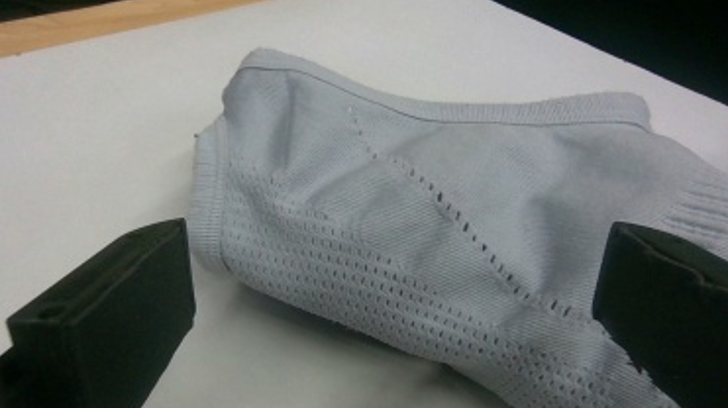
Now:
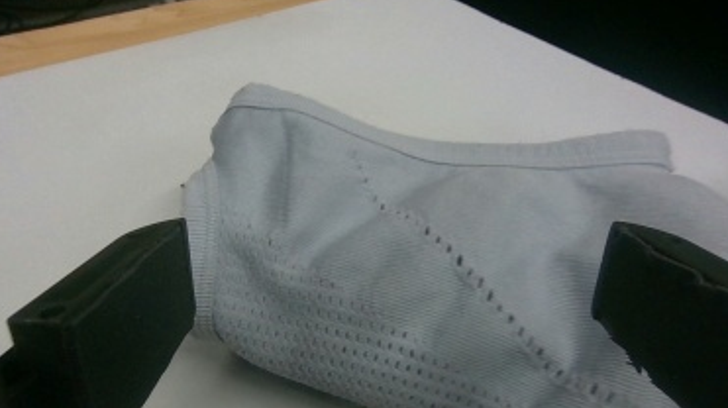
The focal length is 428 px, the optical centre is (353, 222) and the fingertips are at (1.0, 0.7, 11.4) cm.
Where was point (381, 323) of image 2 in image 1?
[368, 250]
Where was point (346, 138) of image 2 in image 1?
[344, 96]
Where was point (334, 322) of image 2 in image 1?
[327, 249]
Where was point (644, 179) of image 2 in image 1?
[617, 133]
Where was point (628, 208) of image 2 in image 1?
[600, 159]
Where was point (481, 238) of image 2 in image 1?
[461, 179]
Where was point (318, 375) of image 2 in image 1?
[312, 297]
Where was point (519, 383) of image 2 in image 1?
[490, 305]
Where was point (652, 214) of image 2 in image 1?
[622, 163]
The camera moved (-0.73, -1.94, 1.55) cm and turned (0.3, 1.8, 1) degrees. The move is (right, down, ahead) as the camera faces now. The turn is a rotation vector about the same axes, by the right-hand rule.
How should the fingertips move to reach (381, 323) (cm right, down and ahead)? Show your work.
Match in image 1: (368, 250)
Lens distortion: small
Corrected for the turn = (368, 250) rotated by (-0.3, -1.8, -1) degrees = (355, 252)
Shift in y = 252 - 323 = -71 px
Pixels from centre = 252 - 222 = 30 px
Depth = (focal length * move down - pixels from centre * move ahead) / shift = (428 * (-1.94) - 30 * 1.55) / (-71) = (-830.32 - 46.5) / (-71) = -876.82 / (-71) = 12.3 cm
Right of the camera = (x - centre x) * depth / focal length = (381 - 353) * 12.3 / 428 = 0.8 cm
Down from the camera = (y - centre y) * depth / focal length = (323 - 222) * 12.3 / 428 = 2.9 cm
From the fingertips = (right, down, depth) - fingertips = (0.8, 2.9, 12.3) - (1.0, 0.7, 11.4) = (-0.2, 2.2, 0.9) cm
Would the fingertips close on that exact spot? no
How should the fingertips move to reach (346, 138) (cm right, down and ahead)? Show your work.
Match in image 1: (344, 96)
Lens distortion: small
Corrected for the turn = (344, 96) rotated by (-0.3, -1.8, -1) degrees = (328, 99)
Shift in y = 99 - 138 = -39 px
Pixels from centre = 99 - 222 = -123 px
Depth = (focal length * move down - pixels from centre * move ahead) / shift = (428 * (-1.94) - (-123) * 1.55) / (-39) = (-830.32 - (-190.65)) / (-39) = -639.67 / (-39) = 16.4 cm
Right of the camera = (x - centre x) * depth / focal length = (346 - 353) * 16.4 / 428 = -0.3 cm
Down from the camera = (y - centre y) * depth / focal length = (138 - 222) * 16.4 / 428 = -3.2 cm
From the fingertips = (right, down, depth) - fingertips = (-0.3, -3.2, 16.4) - (1.0, 0.7, 11.4) = (-1.3, -3.9, 5.0) cm
Would the fingertips close on that exact spot? no
